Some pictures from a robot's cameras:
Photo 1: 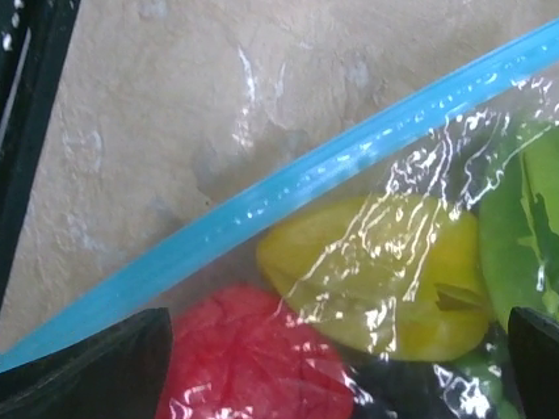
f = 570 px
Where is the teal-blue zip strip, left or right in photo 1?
right
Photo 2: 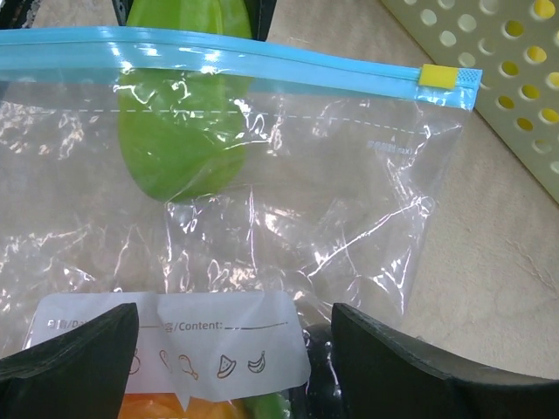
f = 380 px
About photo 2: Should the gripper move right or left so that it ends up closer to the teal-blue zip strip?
left
